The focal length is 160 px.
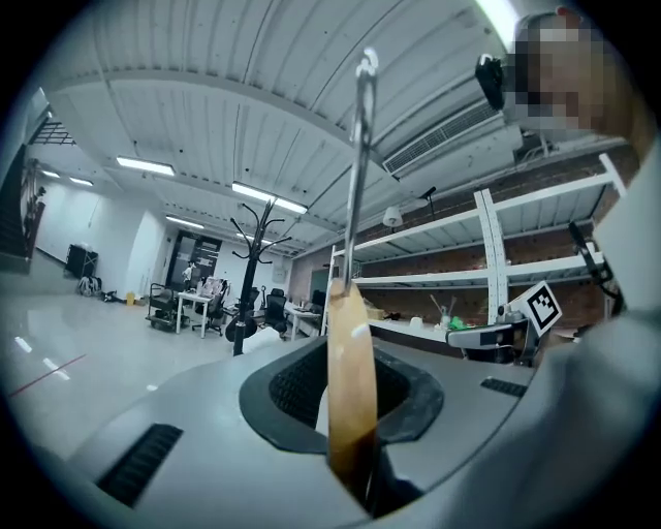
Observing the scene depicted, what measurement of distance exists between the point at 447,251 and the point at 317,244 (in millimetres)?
3917

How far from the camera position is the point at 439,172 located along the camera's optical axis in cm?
133.7

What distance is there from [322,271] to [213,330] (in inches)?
112.49

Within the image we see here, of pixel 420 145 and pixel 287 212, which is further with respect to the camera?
pixel 287 212

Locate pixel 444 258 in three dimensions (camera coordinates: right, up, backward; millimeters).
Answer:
(1251, 39, -1538)

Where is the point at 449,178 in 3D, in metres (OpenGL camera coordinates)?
(1.295, 0.938, -1.371)

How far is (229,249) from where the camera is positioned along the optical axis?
16.719ft

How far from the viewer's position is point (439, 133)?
991 mm

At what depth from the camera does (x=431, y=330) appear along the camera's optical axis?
1037 millimetres

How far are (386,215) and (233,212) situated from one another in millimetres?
3799

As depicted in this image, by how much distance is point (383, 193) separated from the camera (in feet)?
7.732

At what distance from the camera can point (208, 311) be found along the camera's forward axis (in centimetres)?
256.9

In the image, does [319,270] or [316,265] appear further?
[316,265]

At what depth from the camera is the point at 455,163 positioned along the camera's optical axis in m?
1.162

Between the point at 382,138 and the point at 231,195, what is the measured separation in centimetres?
271.0

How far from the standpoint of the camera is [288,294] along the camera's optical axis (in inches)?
230.63

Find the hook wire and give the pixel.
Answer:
(358,156)

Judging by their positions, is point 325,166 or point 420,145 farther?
point 325,166
